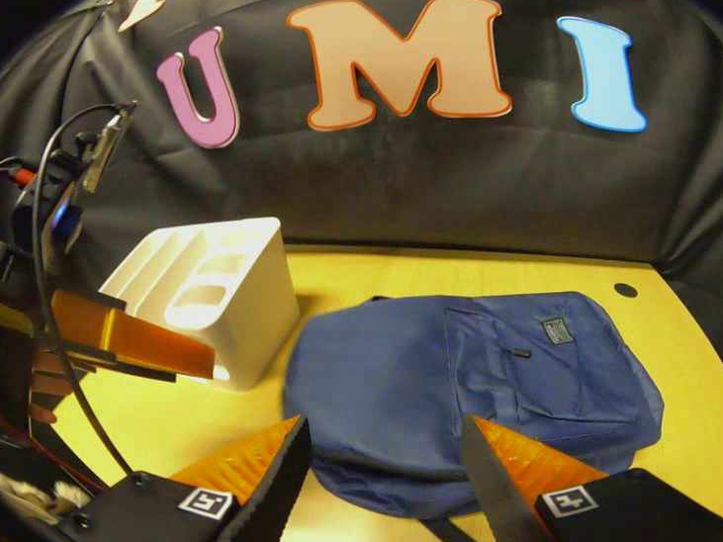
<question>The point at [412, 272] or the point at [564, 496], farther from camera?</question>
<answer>The point at [412, 272]</answer>
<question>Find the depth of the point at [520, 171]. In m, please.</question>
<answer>0.500 metres</answer>
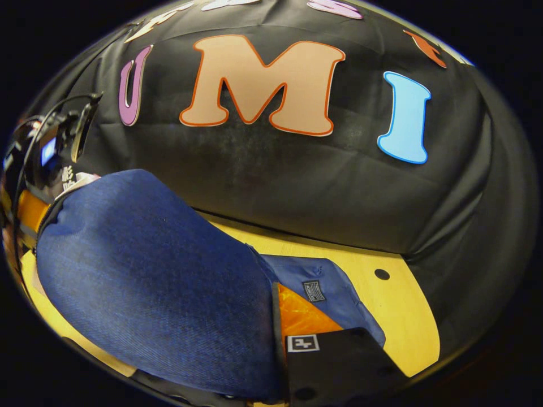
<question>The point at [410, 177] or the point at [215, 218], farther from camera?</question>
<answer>The point at [215, 218]</answer>
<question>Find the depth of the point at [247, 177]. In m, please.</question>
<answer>0.436 metres</answer>
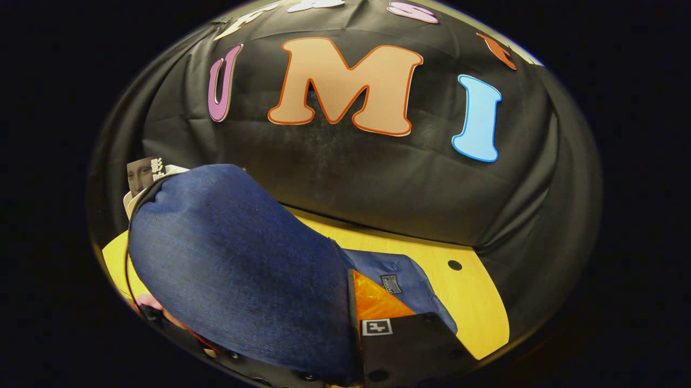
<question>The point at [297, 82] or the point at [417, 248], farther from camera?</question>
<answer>The point at [417, 248]</answer>
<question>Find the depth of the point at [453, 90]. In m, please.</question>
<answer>0.300 metres</answer>
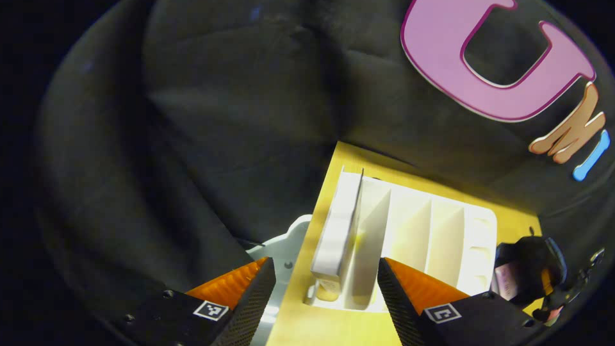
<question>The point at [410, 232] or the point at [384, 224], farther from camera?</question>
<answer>The point at [410, 232]</answer>
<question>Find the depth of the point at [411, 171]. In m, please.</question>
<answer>0.599 metres</answer>
